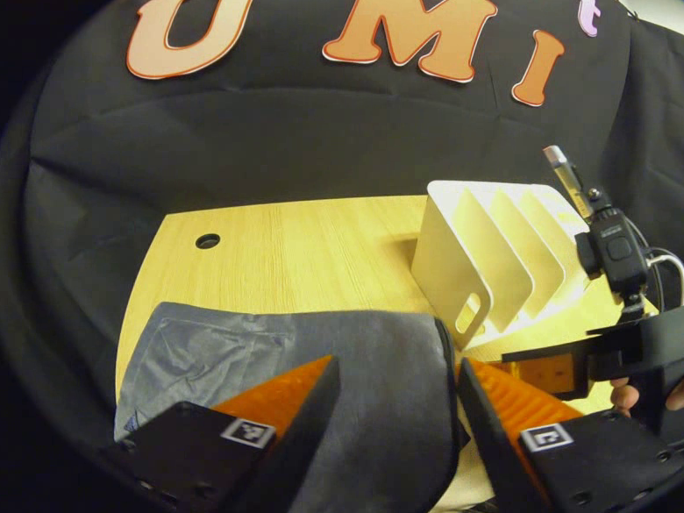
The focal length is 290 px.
- Find the difference in distance from the camera, the surface at (276, 268) versus the white bookshelf at (493, 259). In mm, please. Number only.
= 128
- How distant is the surface at (157, 256) from the pale wooden table at (295, 246) (mm)? Number only.
= 319
- How far does the surface at (525, 92) lie from the point of view of this shot (mm)? Number only.
= 541
- Estimate the distance that separates the surface at (407, 85) and the white bookshelf at (493, 259). In mm, please. Number only.
= 462
- From this vantage point, how far off is the pale wooden table at (295, 246) (mm)? Number only.
= 574
- What depth does the camera see the surface at (407, 85) at (mm)? Number only.
= 501
- Which is at a greater distance from the camera, the surface at (157, 256) or the surface at (296, 428)?
= surface at (157, 256)
